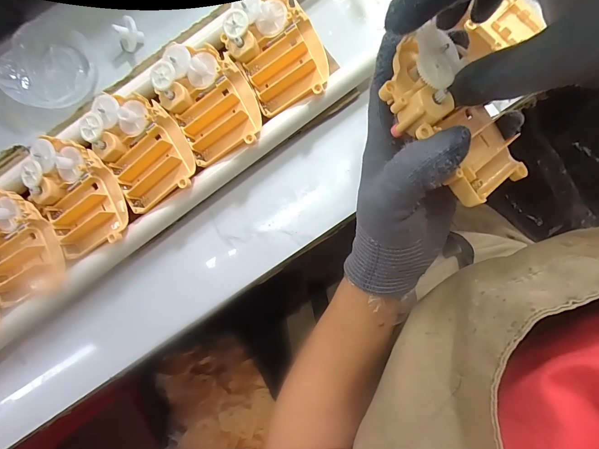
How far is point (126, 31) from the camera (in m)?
0.299
